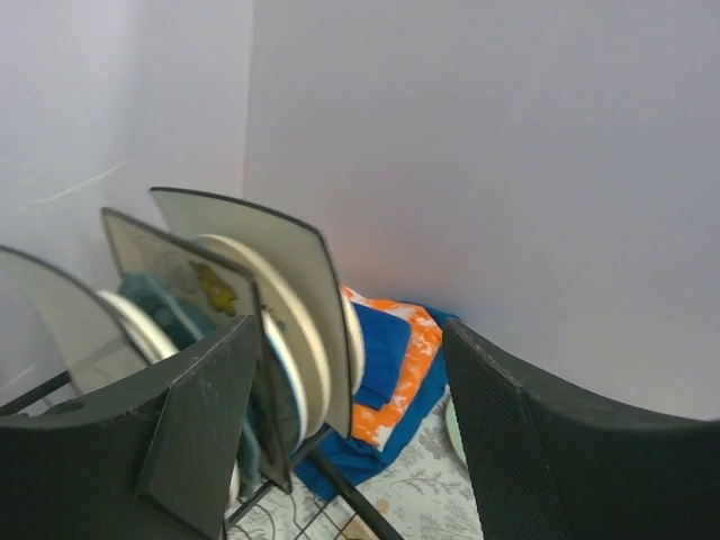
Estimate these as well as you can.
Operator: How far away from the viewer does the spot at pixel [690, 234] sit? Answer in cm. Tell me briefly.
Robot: 56.7 cm, roughly.
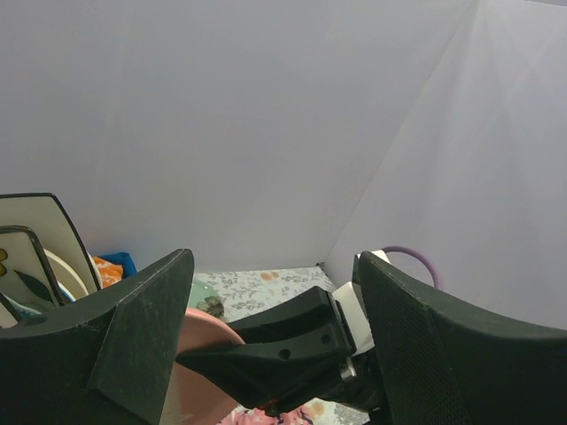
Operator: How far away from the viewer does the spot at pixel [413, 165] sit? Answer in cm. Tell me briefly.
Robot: 104.9 cm, roughly.
